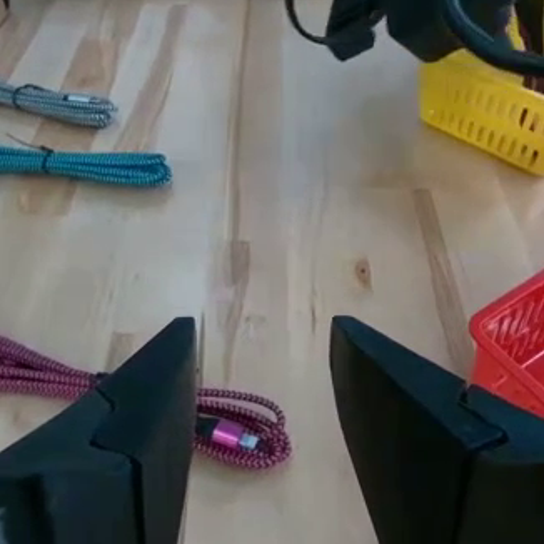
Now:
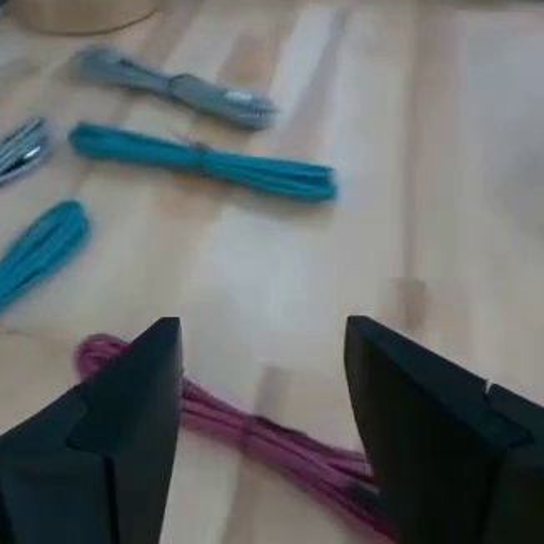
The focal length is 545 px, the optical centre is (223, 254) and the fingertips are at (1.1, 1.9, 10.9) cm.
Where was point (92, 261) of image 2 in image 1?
out of view
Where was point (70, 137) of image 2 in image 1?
out of view
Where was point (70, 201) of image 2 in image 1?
out of view
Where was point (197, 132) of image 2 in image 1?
[43, 137]
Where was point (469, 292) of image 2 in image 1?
[286, 244]
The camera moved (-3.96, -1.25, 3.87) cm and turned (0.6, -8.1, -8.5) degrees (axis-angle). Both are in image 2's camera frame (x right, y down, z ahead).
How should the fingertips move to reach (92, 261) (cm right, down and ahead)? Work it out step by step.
Match in image 1: out of view, so can't triangulate
Depth by eye ~ 27.8 cm
Right of the camera = (x - centre x) * depth / focal length = (92 - 223) * 27.8 / 545 = -6.7 cm
Down from the camera = (y - centre y) * depth / focal length = (261 - 254) * 27.8 / 545 = 0.4 cm
From the fingertips = (right, down, depth) - fingertips = (-6.7, 0.4, 27.8) - (1.1, 1.9, 10.9) = (-7.8, -1.5, 16.9) cm
Between the fingers? no
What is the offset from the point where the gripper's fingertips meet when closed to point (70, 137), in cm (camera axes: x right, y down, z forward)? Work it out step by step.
Match in image 1: out of view, so can't triangulate
Depth by eye ~ 33.3 cm
Right of the camera = (x - centre x) * depth / focal length = (70 - 223) * 33.3 / 545 = -9.3 cm
Down from the camera = (y - centre y) * depth / focal length = (137 - 254) * 33.3 / 545 = -7.1 cm
From the fingertips = (right, down, depth) - fingertips = (-9.3, -7.1, 33.3) - (1.1, 1.9, 10.9) = (-10.4, -9.0, 22.4) cm
Between the fingers? no
